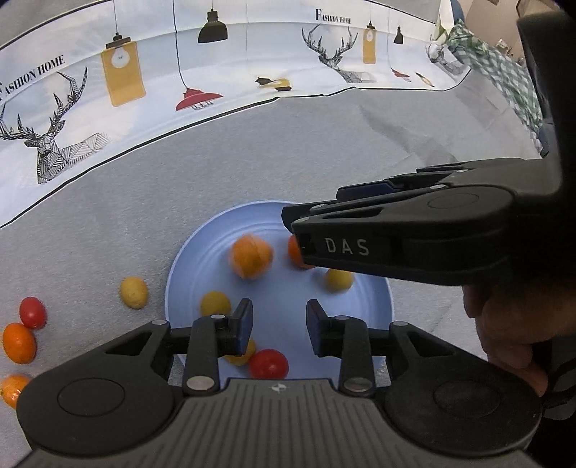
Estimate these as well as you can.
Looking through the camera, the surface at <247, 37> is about 39.2 centimetres away.
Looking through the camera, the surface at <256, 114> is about 36.7 centimetres away.
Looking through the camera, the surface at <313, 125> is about 37.9 centimetres away.
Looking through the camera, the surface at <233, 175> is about 30.0 centimetres away.
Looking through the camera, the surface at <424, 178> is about 14.4 centimetres away.
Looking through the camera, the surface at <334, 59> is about 53.3 centimetres away.
